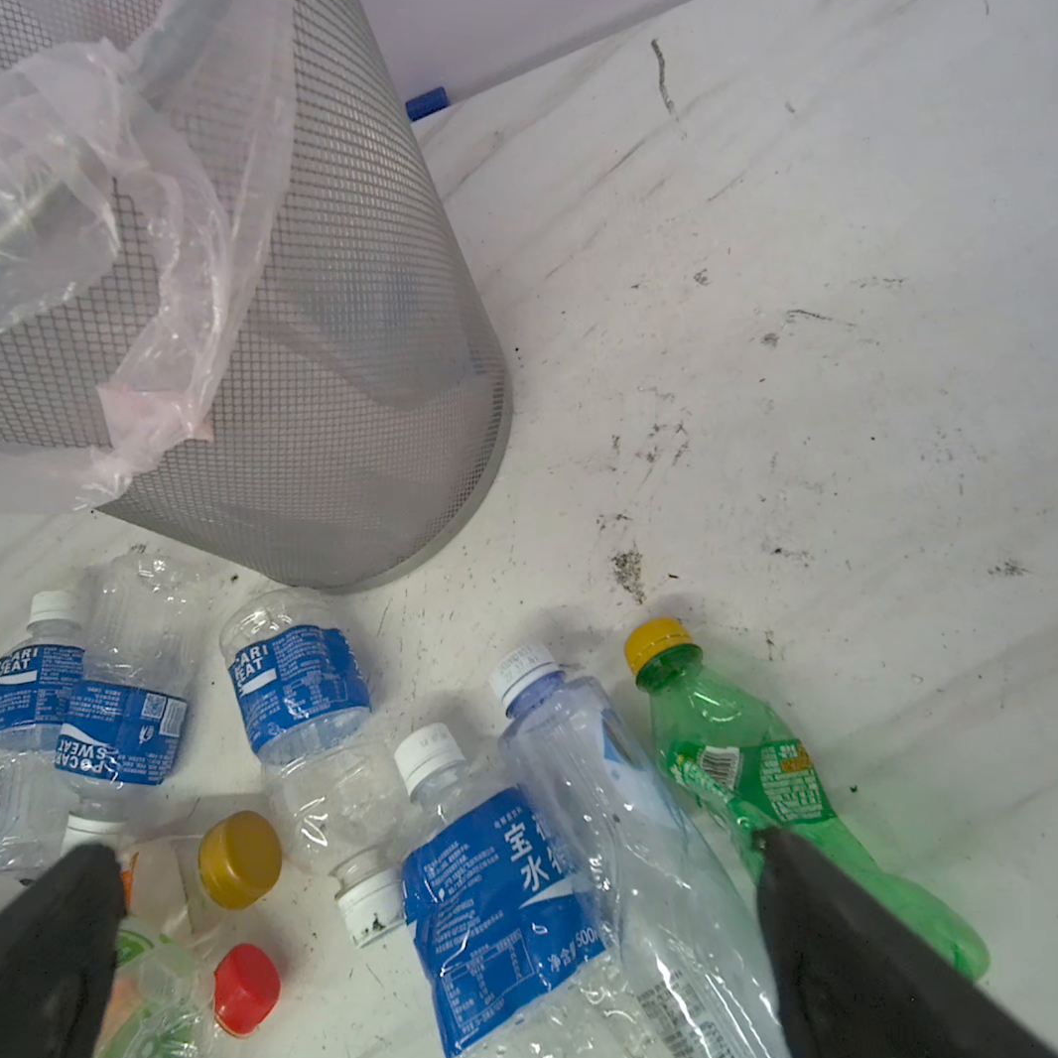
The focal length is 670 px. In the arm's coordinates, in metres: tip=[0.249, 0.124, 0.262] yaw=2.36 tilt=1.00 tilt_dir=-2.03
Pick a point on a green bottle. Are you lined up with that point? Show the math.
Green bottle: at (734, 754)
Spot straight below the gripper: (652, 848)
Gap right in the picture ~ 0.035 m
Gap up in the picture ~ 0.030 m
Picture right, in the arm's axes = (cos(yaw), sin(yaw)) = (cos(2.36), sin(2.36)) = (-0.710, 0.704)
Picture up, in the arm's axes = (-sin(yaw), cos(yaw)) = (-0.704, -0.710)
Move = gap right * picture right + gap up * picture up = 0.035 * (-0.710, 0.704) + 0.030 * (-0.704, -0.710) = (-0.046, 0.003) m
Goal = tip + move = (0.249, 0.124) + (-0.046, 0.003) = (0.203, 0.127) m
Distance to move = sqrt((-0.046)**2 + 0.003**2) = 0.046 m
Lined up (within 0.02 m)? 0.046 >= 0.02, so no
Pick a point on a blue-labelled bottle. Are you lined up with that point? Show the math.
Blue-labelled bottle: at (337, 804)
Spot straight below the gripper: (652, 848)
Gap right in the picture ~ -0.151 m
Gap up in the picture ~ 0.019 m
Picture right, in the arm's axes = (cos(yaw), sin(yaw)) = (cos(2.36), sin(2.36)) = (-0.710, 0.704)
Picture up, in the arm's axes = (-sin(yaw), cos(yaw)) = (-0.704, -0.710)
Move = gap right * picture right + gap up * picture up = -0.151 * (-0.710, 0.704) + 0.019 * (-0.704, -0.710) = (0.094, -0.120) m
Goal = tip + move = (0.249, 0.124) + (0.094, -0.120) = (0.343, 0.004) m
Distance to move = sqrt(0.094**2 + (-0.120)**2) = 0.152 m
Lined up (within 0.02 m)? 0.152 >= 0.02, so no
